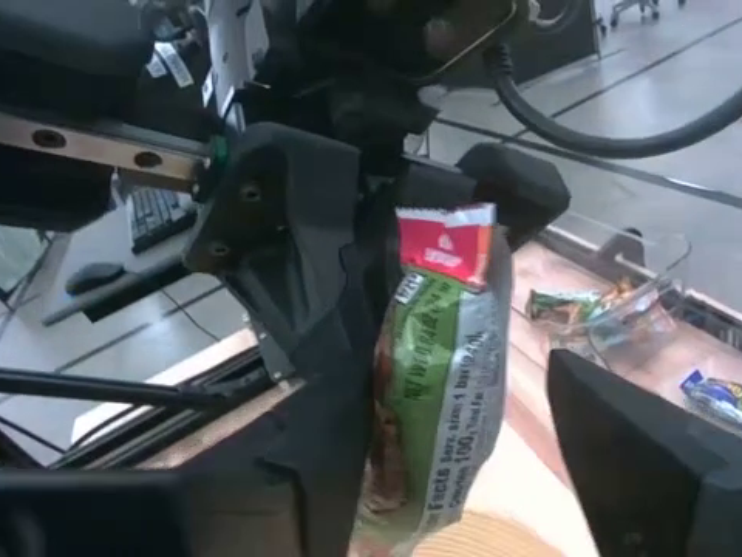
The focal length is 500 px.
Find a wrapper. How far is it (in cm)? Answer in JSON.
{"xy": [438, 381], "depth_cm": 9.2}
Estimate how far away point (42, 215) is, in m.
0.131
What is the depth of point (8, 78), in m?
0.103
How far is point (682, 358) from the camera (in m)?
0.506
